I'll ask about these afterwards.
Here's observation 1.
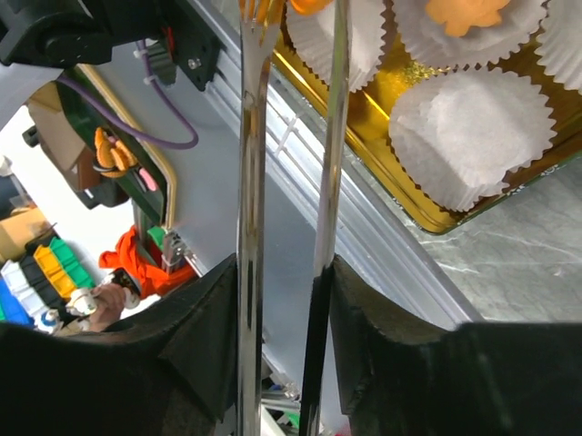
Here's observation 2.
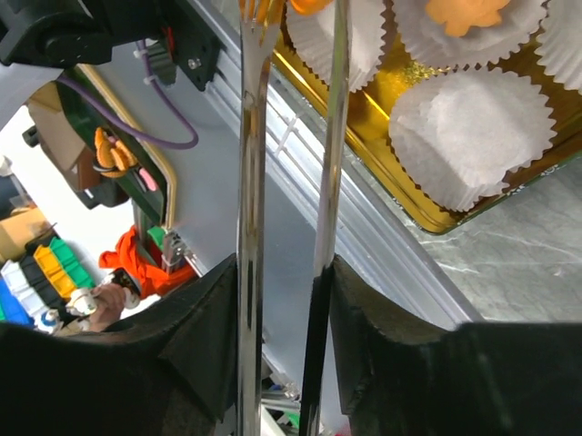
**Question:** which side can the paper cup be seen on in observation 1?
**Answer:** right

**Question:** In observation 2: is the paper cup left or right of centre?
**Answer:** right

